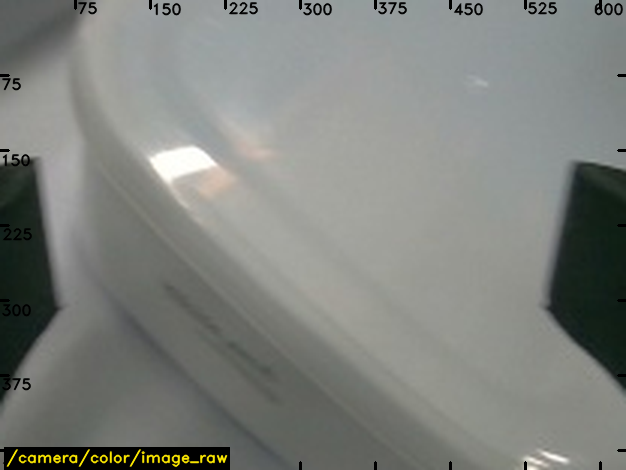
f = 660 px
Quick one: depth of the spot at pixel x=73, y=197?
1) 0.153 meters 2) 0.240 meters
1) 0.153 meters

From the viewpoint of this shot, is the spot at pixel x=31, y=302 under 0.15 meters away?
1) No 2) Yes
2) Yes

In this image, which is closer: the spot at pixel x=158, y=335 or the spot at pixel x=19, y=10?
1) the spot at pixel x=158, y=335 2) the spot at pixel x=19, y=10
1) the spot at pixel x=158, y=335

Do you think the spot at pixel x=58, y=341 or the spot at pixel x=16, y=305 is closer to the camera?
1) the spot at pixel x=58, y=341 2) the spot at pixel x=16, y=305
2) the spot at pixel x=16, y=305

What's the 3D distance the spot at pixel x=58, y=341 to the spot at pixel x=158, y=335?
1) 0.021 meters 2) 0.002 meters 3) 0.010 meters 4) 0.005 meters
1) 0.021 meters

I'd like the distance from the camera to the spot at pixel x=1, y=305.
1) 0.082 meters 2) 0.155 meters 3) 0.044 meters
1) 0.082 meters

